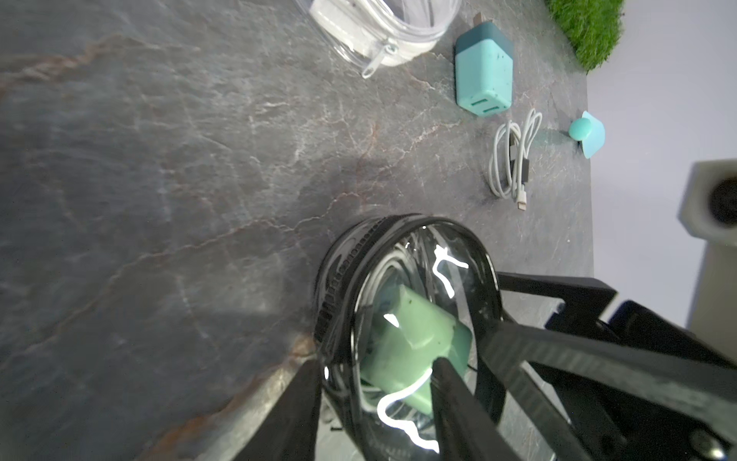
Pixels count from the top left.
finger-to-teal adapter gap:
7.5 inches.
